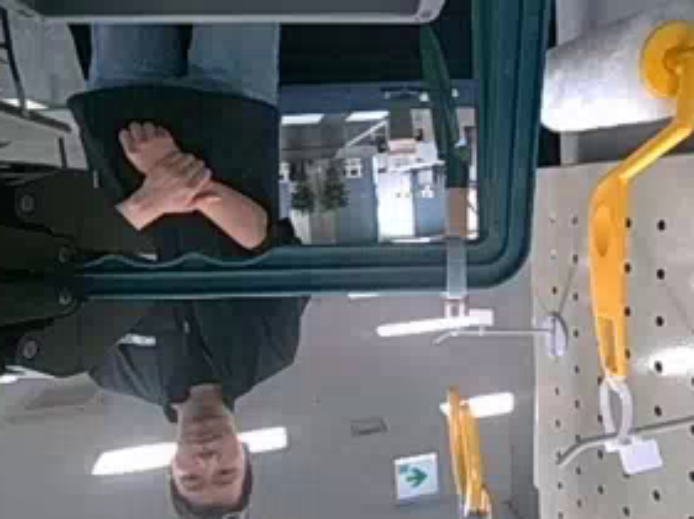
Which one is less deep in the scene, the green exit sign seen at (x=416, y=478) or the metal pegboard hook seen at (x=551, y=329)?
The metal pegboard hook
